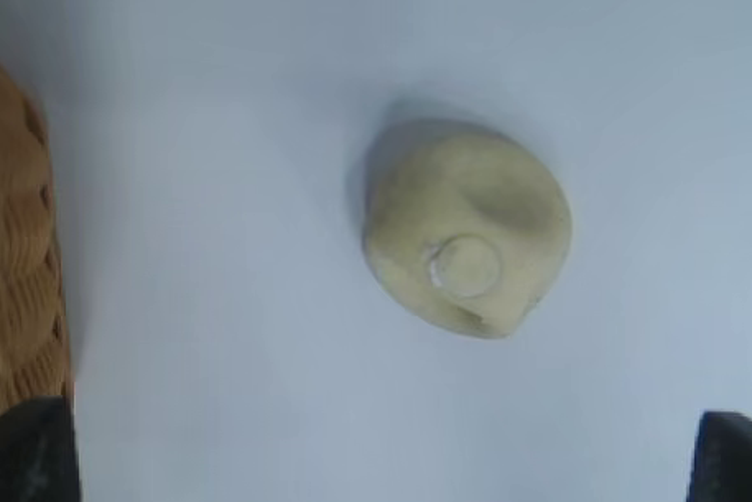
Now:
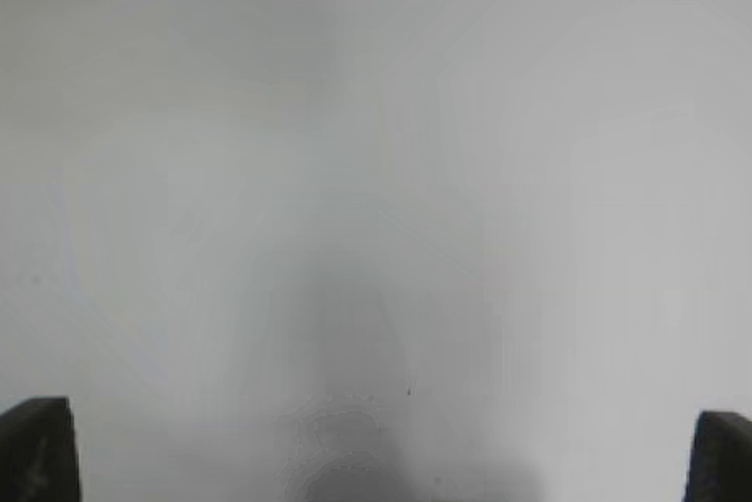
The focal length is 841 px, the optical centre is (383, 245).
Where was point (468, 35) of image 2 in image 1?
out of view
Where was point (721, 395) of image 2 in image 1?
out of view
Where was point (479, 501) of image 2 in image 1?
out of view
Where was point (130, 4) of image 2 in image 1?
[312, 476]
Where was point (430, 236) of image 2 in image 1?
out of view
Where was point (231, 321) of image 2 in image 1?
out of view
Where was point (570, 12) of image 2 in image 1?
out of view
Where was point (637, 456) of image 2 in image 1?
out of view
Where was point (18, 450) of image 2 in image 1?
on the gripper
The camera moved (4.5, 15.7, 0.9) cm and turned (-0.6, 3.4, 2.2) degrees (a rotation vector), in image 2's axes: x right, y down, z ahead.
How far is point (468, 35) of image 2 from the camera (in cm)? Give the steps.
Match in image 1: out of view, so can't triangulate
Depth ≈ 28.1 cm
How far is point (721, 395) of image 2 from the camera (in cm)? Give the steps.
Match in image 1: out of view, so can't triangulate
Depth ≈ 30.1 cm
